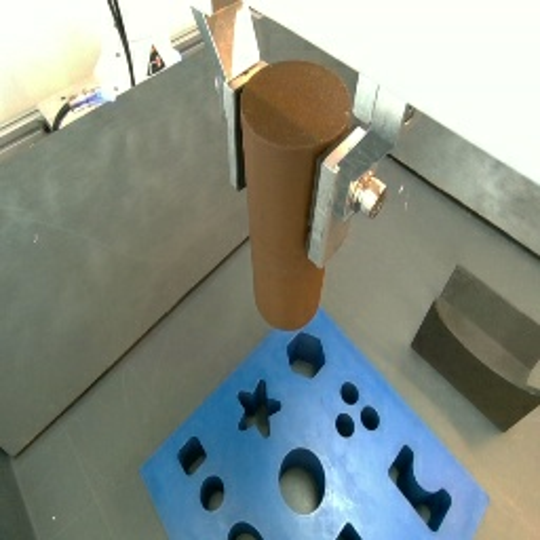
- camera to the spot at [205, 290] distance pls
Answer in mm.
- The depth is 460 mm.
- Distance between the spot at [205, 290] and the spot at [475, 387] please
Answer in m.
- The distance is about 0.342 m.
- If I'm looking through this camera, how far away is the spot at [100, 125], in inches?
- Looks like 15.2 in.
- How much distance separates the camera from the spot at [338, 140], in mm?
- Its depth is about 116 mm.
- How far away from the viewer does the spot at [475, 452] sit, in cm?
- The camera is 36.1 cm from the spot at [475, 452].
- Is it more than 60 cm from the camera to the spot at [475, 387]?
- No.
